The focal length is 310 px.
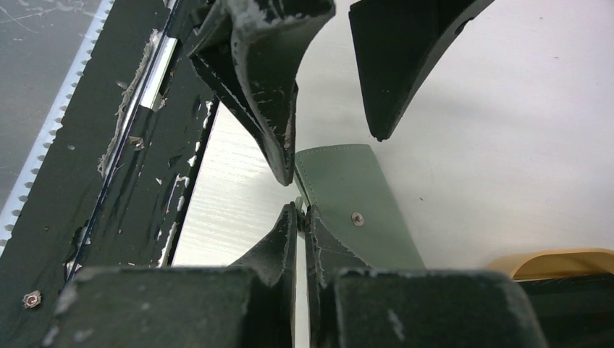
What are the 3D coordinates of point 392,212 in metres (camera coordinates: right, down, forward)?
(0.060, 0.026, 0.215)

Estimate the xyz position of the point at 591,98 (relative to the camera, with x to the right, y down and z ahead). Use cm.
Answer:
(24.4, -6.6, 26.5)

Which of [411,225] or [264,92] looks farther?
[411,225]

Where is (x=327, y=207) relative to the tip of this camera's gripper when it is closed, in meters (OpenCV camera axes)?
(0.015, 0.003, 0.042)

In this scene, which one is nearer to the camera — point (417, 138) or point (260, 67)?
point (260, 67)

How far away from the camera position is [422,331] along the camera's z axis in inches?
1.19

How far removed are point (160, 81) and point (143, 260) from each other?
14.5 centimetres

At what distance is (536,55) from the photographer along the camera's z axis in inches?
10.86

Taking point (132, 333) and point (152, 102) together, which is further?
point (152, 102)

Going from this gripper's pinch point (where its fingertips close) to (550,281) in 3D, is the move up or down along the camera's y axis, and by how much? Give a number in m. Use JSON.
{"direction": "down", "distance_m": 0.052}

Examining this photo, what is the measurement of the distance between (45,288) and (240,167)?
155 millimetres

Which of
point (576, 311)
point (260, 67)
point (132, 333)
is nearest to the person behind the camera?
point (132, 333)

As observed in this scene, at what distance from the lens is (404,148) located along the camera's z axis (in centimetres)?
25.0

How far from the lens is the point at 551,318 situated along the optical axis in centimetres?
19.2

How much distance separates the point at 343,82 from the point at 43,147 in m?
0.245

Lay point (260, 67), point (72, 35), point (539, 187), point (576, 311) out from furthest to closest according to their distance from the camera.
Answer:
point (72, 35)
point (539, 187)
point (576, 311)
point (260, 67)

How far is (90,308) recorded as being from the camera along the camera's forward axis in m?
0.032

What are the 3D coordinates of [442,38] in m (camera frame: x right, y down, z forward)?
(0.056, -0.056, 0.127)

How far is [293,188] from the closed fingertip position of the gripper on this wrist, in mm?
90

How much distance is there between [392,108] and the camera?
16.8 cm

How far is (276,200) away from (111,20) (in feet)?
0.721

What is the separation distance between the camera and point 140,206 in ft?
0.761

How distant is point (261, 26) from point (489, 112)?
0.836 feet

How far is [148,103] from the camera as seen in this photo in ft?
0.837

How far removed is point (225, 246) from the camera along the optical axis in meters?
0.226

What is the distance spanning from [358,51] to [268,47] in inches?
4.32

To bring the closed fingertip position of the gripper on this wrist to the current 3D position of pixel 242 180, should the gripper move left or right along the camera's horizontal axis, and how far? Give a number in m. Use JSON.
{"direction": "left", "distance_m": 0.047}
